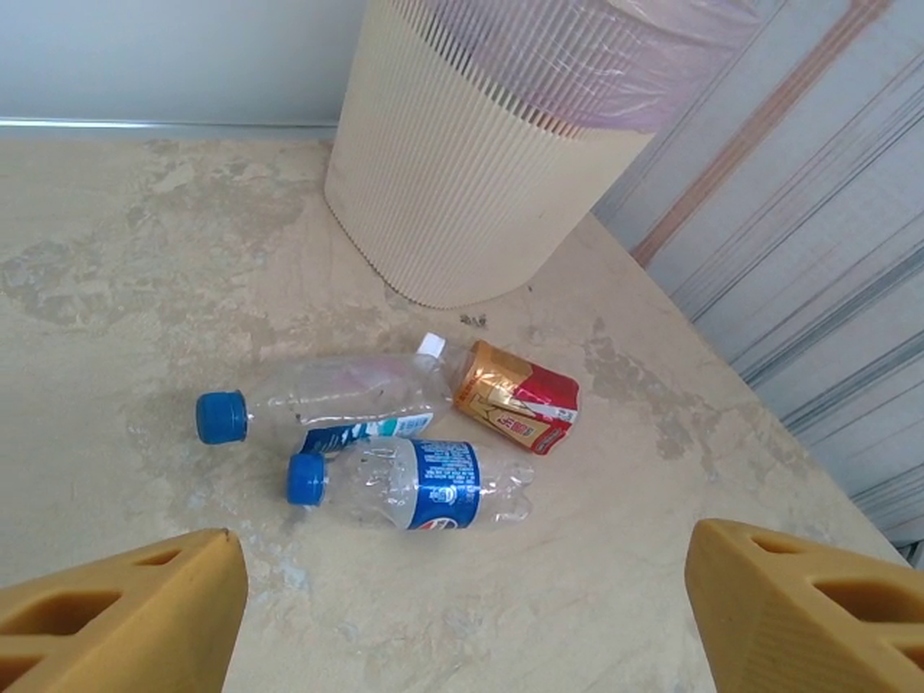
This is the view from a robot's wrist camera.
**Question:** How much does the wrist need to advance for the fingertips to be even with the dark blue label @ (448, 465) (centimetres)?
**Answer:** 21 centimetres.

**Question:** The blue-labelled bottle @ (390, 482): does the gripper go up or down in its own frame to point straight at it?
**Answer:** Down.

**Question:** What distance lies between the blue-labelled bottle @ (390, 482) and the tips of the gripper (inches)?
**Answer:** 10 inches.

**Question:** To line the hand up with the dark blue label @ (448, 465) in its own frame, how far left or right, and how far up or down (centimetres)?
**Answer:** Left by 1 centimetre and down by 15 centimetres.

